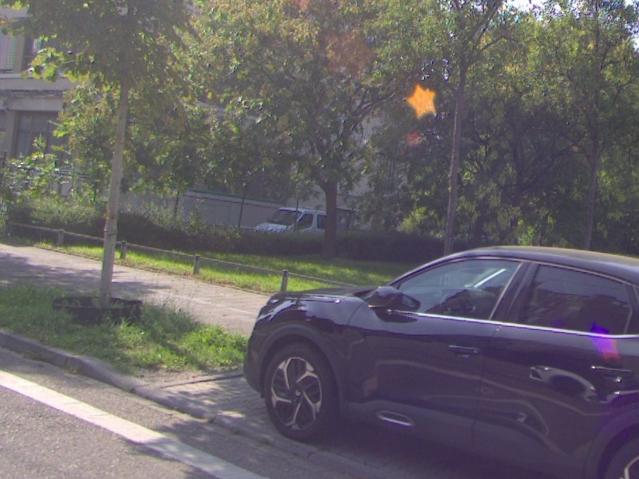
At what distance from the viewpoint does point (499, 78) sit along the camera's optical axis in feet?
48.5

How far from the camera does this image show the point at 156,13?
812cm

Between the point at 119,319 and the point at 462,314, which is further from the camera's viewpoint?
the point at 119,319

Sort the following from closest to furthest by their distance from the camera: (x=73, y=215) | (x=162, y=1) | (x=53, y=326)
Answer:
(x=162, y=1), (x=53, y=326), (x=73, y=215)

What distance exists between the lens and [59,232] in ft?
60.9

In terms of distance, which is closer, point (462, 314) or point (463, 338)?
point (463, 338)

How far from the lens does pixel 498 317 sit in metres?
4.44

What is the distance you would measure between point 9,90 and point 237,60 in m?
25.0

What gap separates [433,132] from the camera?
89.6 ft

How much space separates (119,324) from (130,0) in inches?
132

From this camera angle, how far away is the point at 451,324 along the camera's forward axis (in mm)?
4627

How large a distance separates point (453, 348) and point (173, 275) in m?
10.8

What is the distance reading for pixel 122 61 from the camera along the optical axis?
8.58 m

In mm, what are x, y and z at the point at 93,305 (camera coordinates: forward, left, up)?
(9293, 2494, -734)

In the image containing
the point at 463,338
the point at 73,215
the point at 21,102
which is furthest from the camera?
the point at 21,102

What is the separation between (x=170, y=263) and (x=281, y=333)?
38.1ft

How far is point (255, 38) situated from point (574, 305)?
48.1 feet

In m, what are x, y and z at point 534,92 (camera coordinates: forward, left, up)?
(19.35, -5.77, 3.82)

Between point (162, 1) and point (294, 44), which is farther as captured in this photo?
point (294, 44)

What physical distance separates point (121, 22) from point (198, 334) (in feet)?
10.6

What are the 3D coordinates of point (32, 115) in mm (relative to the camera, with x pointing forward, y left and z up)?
(37744, 12678, 5482)

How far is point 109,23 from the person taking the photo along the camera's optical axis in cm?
802

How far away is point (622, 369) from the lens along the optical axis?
3.75 metres
